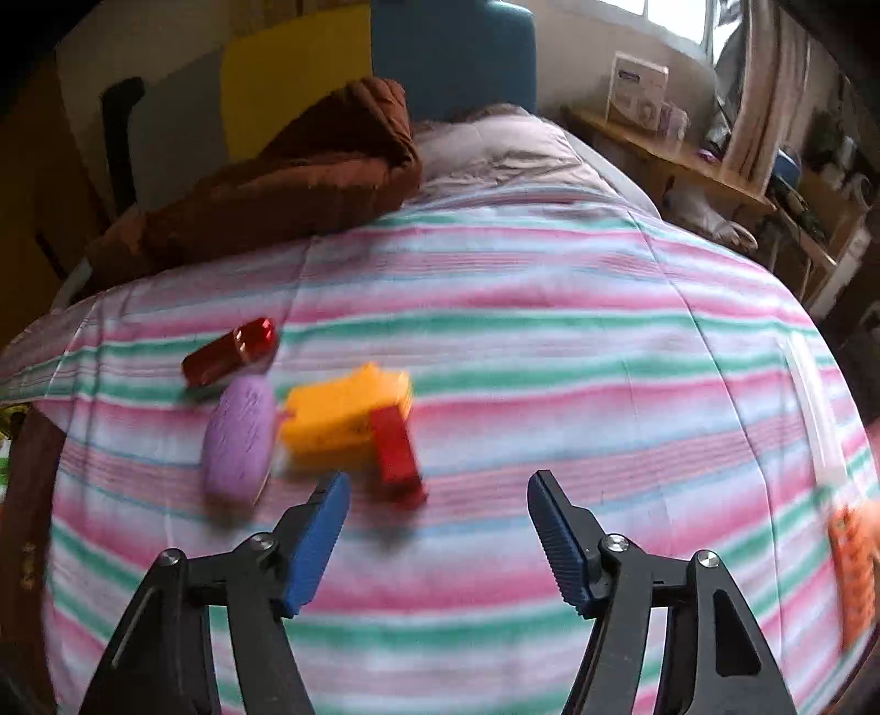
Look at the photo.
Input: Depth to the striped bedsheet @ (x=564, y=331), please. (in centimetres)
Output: about 21.6 centimetres
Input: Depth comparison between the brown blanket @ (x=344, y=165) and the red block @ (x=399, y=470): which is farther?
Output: the brown blanket
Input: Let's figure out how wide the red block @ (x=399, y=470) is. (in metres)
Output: about 0.016 metres
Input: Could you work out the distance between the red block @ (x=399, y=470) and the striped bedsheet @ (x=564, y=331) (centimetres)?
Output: about 14.7 centimetres
